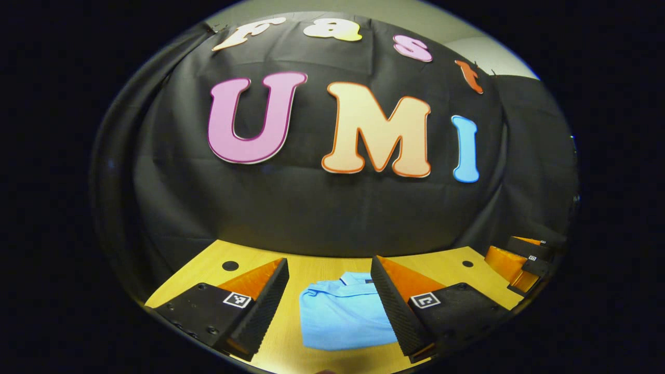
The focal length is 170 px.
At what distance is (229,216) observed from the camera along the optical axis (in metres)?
0.443

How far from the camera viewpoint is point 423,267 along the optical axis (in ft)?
1.446

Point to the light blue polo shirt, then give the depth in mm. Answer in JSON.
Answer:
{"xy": [340, 314], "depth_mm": 266}

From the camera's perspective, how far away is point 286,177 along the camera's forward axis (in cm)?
42.1

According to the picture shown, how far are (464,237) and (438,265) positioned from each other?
0.226 m

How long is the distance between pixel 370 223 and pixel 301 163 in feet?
0.908

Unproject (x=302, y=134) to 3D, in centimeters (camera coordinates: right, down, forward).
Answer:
(-7.5, -16.1, 39.8)

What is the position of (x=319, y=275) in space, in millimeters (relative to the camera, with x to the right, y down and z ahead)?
(-34, 273, 412)

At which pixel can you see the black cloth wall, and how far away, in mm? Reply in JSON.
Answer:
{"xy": [332, 208], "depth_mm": 452}

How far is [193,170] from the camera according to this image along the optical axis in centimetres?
39.0

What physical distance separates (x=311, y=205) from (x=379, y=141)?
0.880 feet

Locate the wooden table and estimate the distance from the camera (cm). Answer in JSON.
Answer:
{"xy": [296, 270], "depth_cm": 41.9}

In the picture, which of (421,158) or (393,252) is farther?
(393,252)

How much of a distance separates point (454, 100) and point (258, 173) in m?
0.744

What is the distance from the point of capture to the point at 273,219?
453 millimetres

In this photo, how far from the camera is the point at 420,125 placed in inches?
16.18

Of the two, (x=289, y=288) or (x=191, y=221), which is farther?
(x=191, y=221)

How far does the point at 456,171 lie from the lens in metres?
0.442

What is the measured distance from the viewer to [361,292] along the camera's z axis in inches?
13.32

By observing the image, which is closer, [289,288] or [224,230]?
[289,288]
